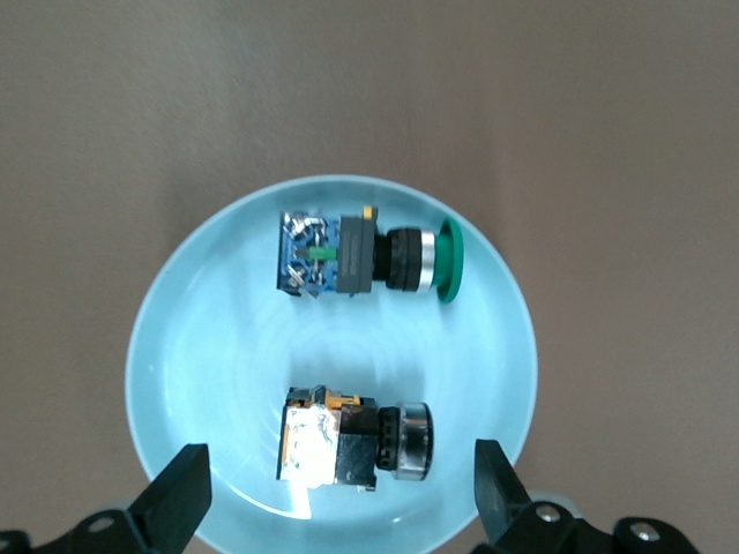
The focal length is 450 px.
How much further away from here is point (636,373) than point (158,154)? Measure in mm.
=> 37 mm
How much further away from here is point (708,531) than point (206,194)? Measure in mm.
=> 45 mm
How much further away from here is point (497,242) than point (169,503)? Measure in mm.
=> 107 mm
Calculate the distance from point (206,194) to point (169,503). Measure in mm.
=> 136 mm
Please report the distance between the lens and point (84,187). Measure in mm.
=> 201 mm
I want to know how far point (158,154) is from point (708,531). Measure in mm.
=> 354 mm
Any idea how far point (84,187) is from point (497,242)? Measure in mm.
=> 196 mm
